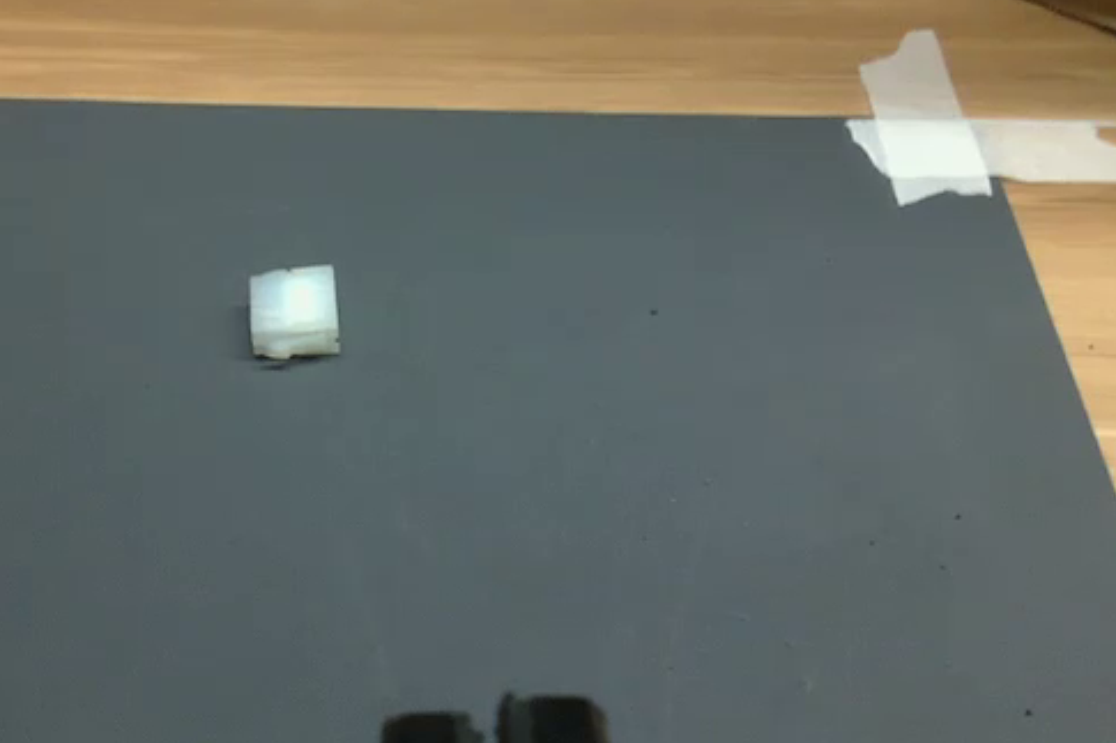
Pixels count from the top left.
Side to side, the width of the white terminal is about 0.024 m.
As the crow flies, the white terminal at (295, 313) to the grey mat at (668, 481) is 0.112 m.
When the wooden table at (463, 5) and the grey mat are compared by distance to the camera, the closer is the grey mat.
